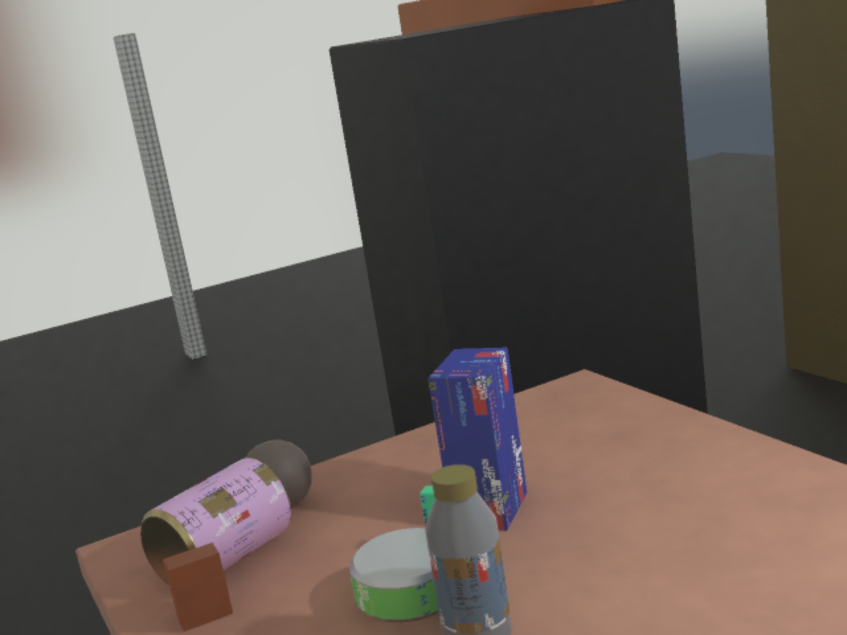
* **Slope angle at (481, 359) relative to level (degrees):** 0
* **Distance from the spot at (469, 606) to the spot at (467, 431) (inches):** 7.1
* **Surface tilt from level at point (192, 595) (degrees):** 90
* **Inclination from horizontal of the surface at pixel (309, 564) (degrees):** 0
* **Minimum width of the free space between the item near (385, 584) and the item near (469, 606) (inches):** 0.5
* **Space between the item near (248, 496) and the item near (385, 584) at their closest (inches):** 4.1
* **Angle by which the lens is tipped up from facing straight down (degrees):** 74
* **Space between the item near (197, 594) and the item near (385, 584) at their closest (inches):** 3.8
